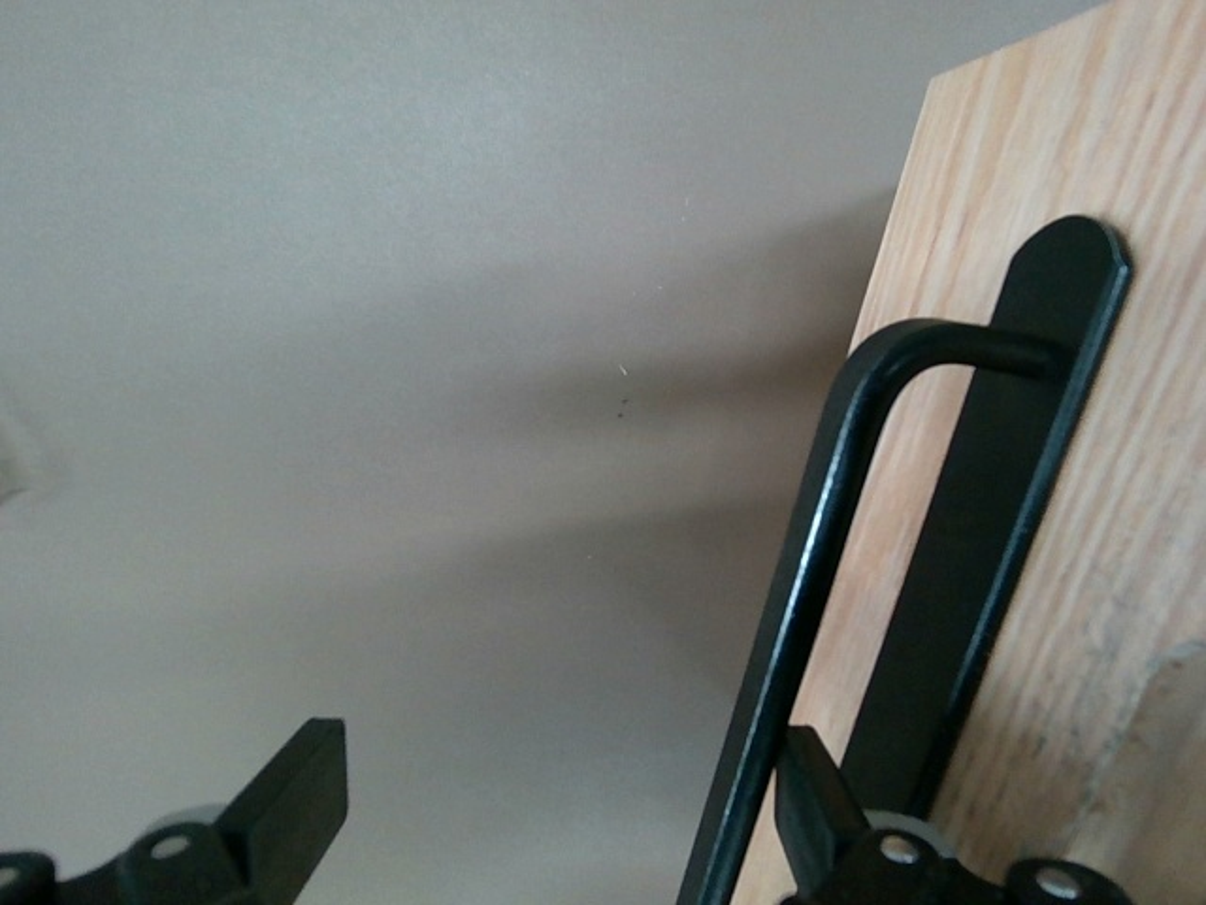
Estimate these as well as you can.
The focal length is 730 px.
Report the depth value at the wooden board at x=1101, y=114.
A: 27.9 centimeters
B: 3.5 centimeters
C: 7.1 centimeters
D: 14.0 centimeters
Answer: D
